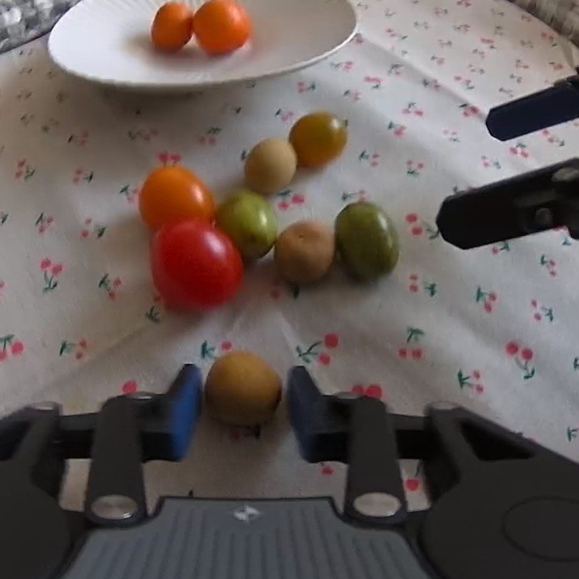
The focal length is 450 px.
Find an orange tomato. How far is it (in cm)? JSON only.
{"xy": [222, 26], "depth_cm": 27.0}
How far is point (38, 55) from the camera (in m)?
0.316
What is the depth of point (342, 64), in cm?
29.3
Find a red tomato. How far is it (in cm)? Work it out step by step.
Position in the image: (196, 264)
Endpoints: (151, 269), (241, 259)
Apparent size = √((241 − 151)² + (269 − 259)²) = 91 px
Physical size ≈ 3.5 cm
Distance from the camera = focal length × physical size / apparent size = 450 × 3.5 / 91 = 17.3 cm
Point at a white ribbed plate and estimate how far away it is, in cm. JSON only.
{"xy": [302, 21], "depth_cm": 28.9}
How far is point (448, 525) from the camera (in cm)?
5.3
